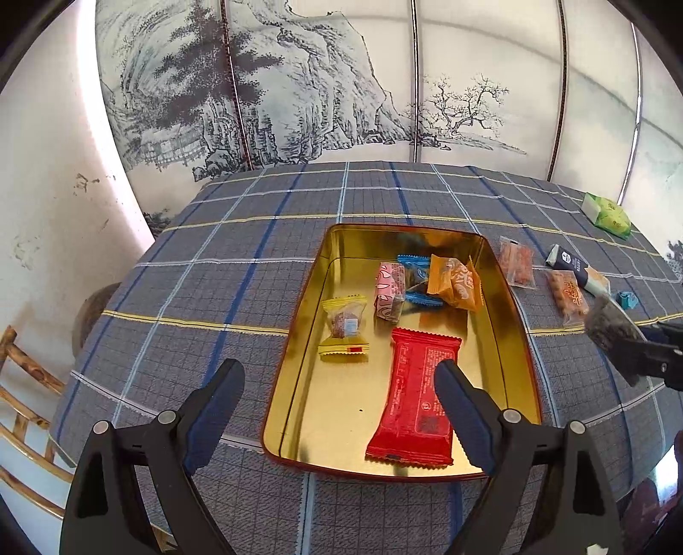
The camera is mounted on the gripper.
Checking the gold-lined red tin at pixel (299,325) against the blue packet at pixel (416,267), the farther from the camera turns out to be the blue packet.
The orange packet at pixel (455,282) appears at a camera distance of 233 millimeters.
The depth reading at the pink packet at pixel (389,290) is 230 millimeters.
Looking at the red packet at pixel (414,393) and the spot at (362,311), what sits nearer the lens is the red packet at pixel (414,393).
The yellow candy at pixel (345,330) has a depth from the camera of 214 millimeters.
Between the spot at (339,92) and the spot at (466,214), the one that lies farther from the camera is the spot at (339,92).
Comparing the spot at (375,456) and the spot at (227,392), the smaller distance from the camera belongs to the spot at (227,392).
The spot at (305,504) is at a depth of 135 millimeters.
